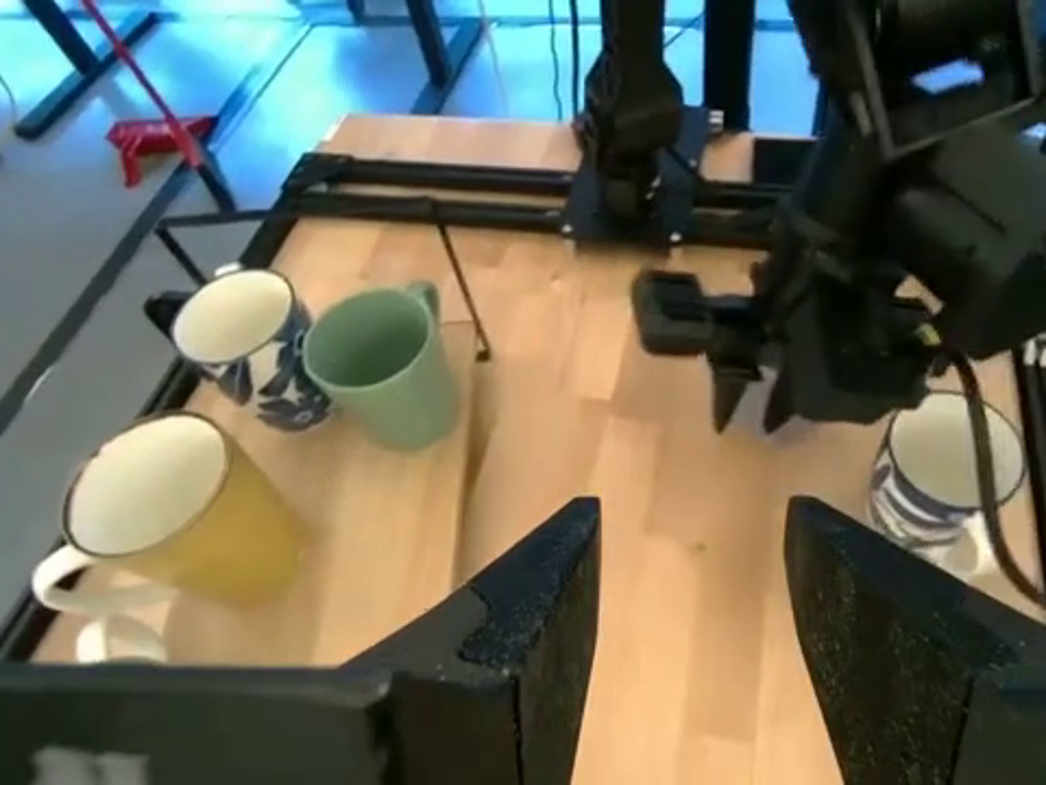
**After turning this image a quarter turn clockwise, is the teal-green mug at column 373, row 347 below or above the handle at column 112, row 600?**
below

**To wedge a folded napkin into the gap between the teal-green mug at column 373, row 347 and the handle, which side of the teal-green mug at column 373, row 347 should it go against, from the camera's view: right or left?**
left

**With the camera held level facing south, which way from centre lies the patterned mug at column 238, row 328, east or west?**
east

